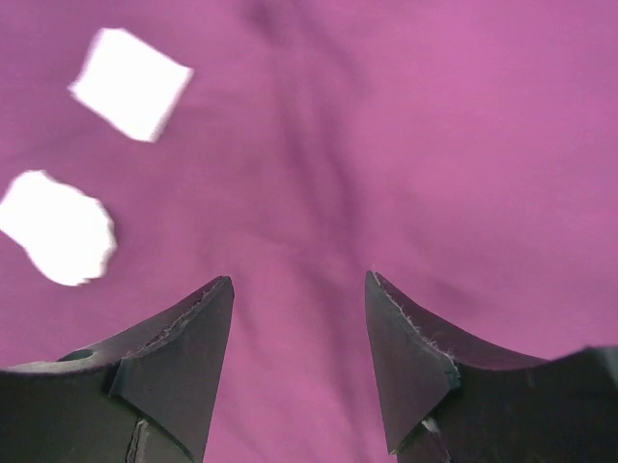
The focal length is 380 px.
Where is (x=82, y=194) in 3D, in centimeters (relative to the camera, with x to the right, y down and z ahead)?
(-15.3, -2.7, 25.4)

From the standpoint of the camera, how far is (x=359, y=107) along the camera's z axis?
0.712 ft

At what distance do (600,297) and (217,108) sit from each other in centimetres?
24.3

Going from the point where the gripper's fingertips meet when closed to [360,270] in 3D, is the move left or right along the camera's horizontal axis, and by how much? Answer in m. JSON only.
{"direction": "right", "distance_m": 0.034}

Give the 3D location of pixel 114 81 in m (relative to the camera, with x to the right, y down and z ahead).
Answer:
(-0.125, -0.097, 0.240)

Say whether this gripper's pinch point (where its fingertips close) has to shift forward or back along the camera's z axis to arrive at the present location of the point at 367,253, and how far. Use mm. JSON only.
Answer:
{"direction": "forward", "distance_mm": 76}

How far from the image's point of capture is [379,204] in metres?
0.222

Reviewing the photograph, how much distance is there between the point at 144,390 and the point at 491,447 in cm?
6.0

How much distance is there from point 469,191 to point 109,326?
0.827 ft

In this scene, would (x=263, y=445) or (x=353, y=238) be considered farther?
(x=263, y=445)

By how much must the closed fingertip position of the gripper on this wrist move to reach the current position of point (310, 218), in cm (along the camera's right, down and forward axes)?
(0.5, -2.9, 7.6)

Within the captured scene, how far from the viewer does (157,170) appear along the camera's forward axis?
24.4cm

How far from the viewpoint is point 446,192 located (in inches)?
8.47

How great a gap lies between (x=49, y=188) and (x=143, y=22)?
0.123m

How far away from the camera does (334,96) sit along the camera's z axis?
217 millimetres

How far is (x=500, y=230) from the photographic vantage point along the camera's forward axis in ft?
0.696

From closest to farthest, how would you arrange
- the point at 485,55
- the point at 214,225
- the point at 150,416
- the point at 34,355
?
the point at 150,416
the point at 485,55
the point at 214,225
the point at 34,355

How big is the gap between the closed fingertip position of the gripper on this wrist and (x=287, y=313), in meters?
0.097

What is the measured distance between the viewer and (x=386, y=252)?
22.4cm

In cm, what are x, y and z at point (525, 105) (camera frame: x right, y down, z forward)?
(11.5, -6.9, 20.2)

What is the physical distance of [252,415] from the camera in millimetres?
253

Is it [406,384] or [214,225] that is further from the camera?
[214,225]

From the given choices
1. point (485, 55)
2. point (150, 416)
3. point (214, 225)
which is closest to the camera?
point (150, 416)

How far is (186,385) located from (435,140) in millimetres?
179

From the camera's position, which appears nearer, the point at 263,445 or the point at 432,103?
the point at 432,103

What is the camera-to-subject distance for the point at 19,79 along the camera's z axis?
25.6cm

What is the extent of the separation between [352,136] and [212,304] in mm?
138
